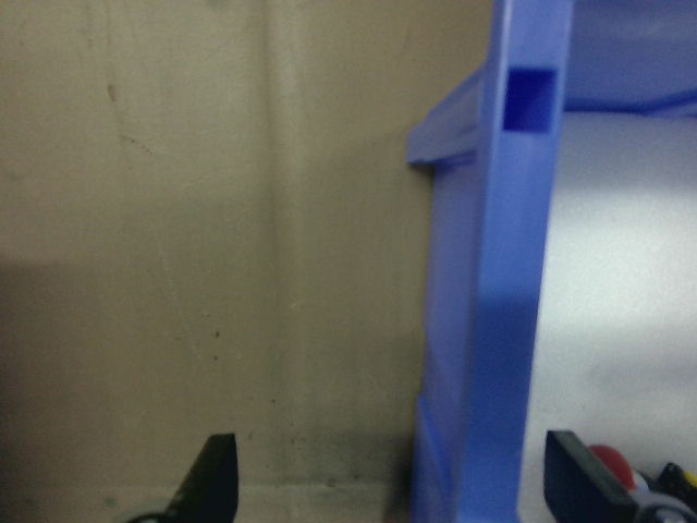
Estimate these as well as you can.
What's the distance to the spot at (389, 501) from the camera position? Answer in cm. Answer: About 24.4 cm from the camera.
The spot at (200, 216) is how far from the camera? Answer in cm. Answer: It's about 21.8 cm away.
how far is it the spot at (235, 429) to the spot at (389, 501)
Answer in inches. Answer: 3.2 in or so.
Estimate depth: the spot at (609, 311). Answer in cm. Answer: The camera is 23.0 cm from the spot at (609, 311).
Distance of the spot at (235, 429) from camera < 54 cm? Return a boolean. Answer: true
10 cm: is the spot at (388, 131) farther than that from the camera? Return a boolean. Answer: true
